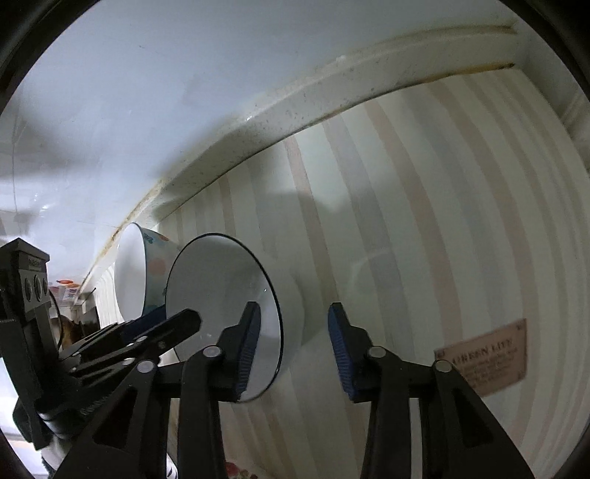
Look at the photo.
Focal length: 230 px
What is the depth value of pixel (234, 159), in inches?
7.8 inches
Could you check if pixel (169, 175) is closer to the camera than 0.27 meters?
yep
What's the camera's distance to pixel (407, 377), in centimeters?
6.0 centimeters
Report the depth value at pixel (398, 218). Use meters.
0.134 meters
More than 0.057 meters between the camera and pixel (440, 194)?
yep
